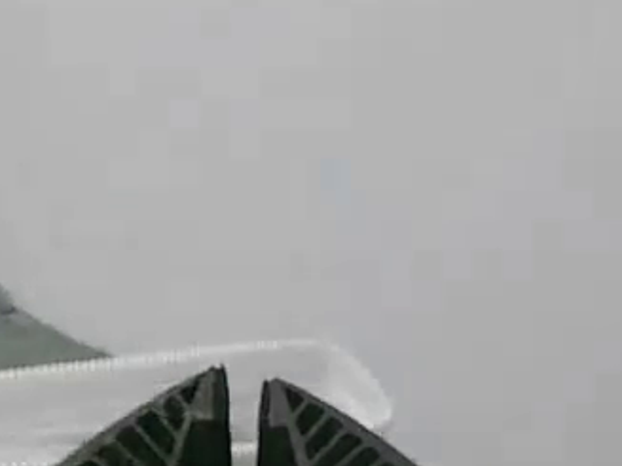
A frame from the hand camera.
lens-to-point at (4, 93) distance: 26.8 inches.
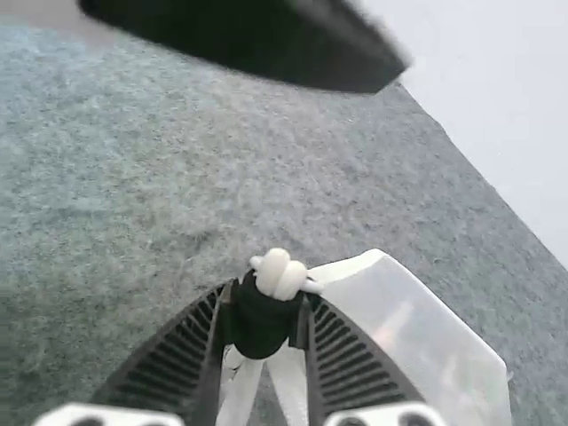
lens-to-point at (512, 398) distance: 11.2 inches.
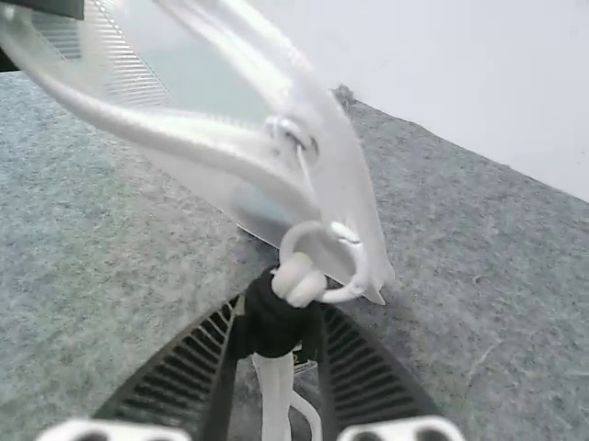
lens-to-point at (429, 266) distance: 10.6 inches.
